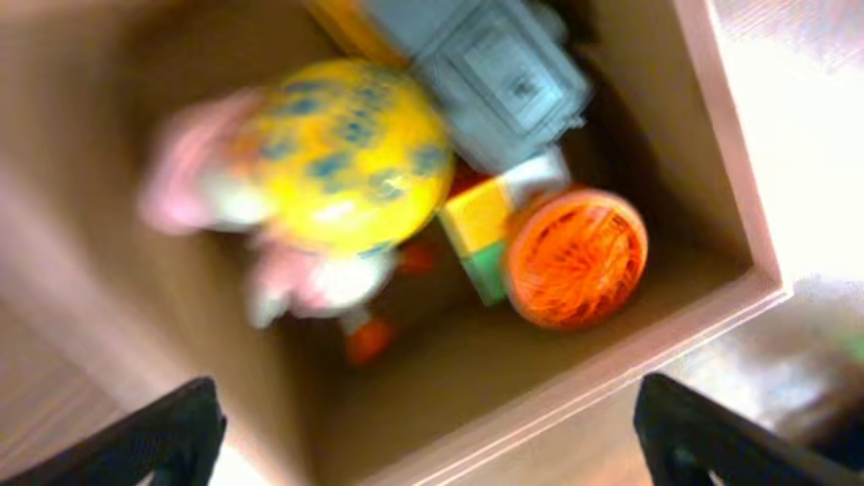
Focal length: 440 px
Q1. Suppose a coordinate system puts the pink plush at a lower x than the orange ridged disc. Toward which image side, left or right, does x increase?
A1. right

Q2. If the yellow-green cube at (481, 222) were shoved straight away from the pink plush, which way would it slide in the camera's view, right or left?
A2. right

